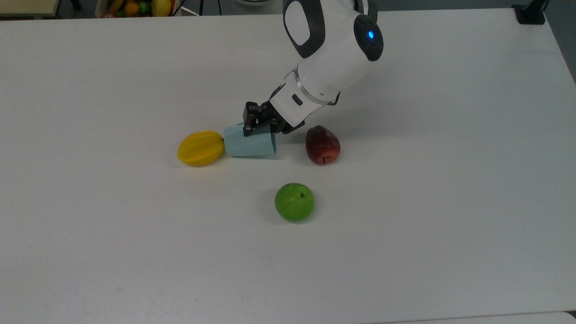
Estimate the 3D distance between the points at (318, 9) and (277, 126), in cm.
26.8
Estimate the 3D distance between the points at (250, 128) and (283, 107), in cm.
18.4
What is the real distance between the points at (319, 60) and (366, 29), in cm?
8.4
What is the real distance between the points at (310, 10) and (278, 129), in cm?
27.2
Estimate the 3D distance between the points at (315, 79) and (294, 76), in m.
0.045
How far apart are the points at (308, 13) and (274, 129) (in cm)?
28.0
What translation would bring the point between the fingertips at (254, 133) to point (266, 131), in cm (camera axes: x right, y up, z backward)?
2.6, 0.5, 0.0
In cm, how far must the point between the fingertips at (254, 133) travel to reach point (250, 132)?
3.7
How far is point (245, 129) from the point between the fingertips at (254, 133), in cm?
3.9
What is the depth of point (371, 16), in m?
0.700
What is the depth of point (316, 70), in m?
0.646
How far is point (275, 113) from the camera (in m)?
0.754
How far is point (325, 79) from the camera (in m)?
0.644
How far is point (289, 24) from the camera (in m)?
0.656
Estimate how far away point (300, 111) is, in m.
0.677
